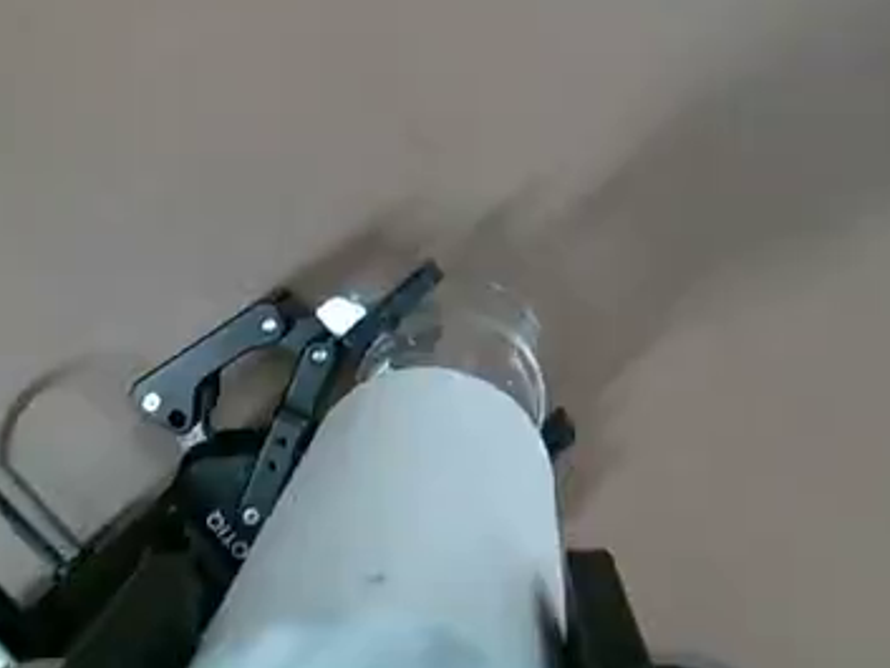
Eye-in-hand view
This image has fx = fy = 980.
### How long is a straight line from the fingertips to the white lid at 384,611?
39 millimetres

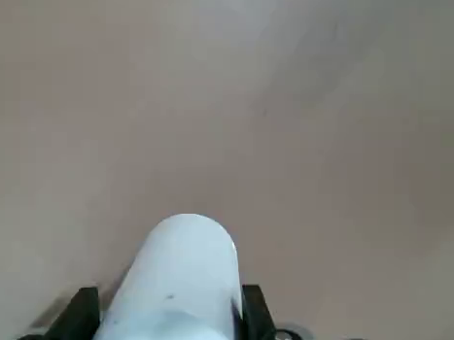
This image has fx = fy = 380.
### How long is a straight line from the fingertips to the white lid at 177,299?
38 millimetres

